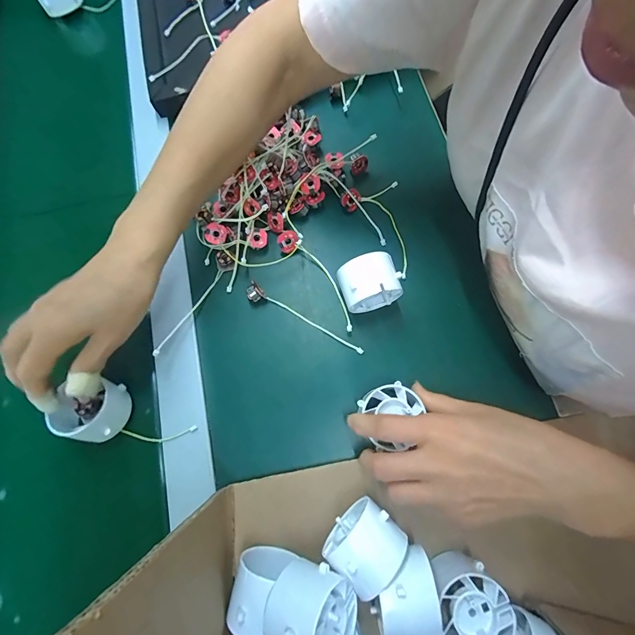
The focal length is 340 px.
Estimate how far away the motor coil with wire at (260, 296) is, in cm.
30.7
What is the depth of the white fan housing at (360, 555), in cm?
22.9
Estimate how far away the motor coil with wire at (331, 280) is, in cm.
31.8
